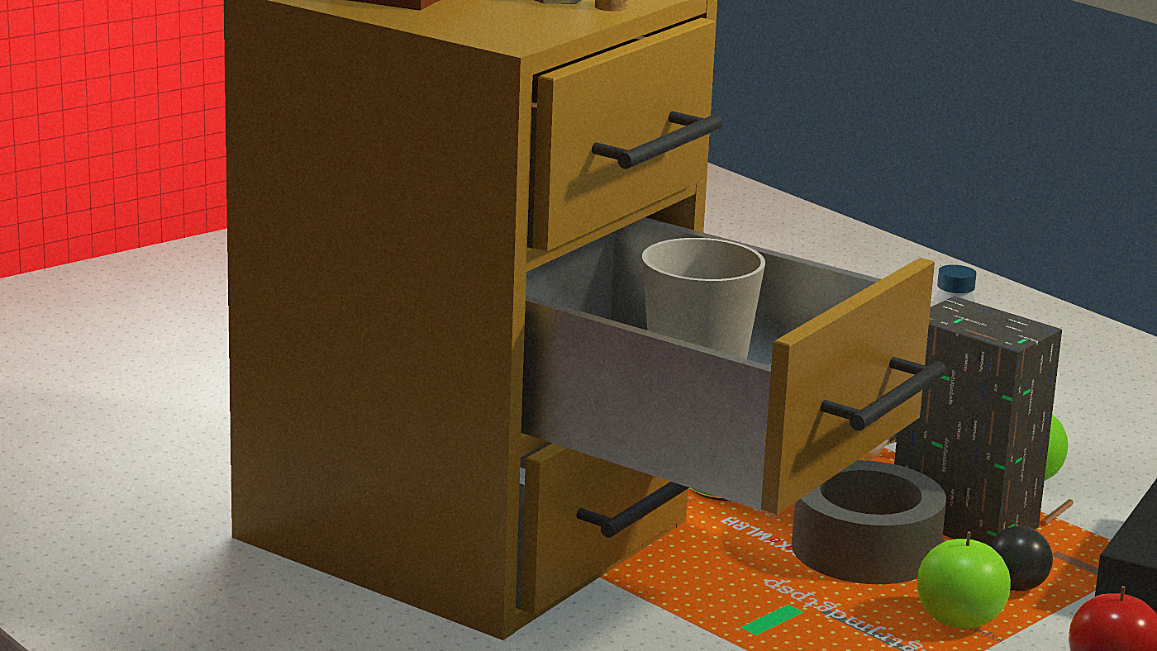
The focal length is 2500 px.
Point 12,50 and the ball at pixel 1024,556 are 1.04 metres apart.
Measured point to point, point 916,452 and the box at pixel 985,417 are 0.07 metres apart.
The direct distance between point 836,467 and point 560,525 works out to 0.21 metres.
From the camera, point 12,50 is more distant than the box at pixel 985,417 by 0.42 metres.
The ball at pixel 1024,556 has a depth from the camera of 1.80 metres.
Comparing point 661,151 and point 916,452, the more distant object is point 916,452.
The depth of point 836,467 is 1.64 metres.
